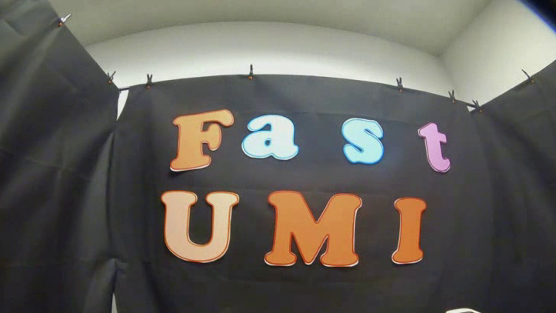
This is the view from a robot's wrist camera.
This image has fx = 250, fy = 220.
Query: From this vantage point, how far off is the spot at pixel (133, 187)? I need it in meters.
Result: That's 0.992 m.
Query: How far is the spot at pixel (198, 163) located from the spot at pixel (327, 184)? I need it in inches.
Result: It's about 21.5 in.
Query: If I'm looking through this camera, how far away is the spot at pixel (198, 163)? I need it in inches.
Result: The spot at pixel (198, 163) sits about 40.0 in away.
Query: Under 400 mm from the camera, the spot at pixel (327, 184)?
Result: No
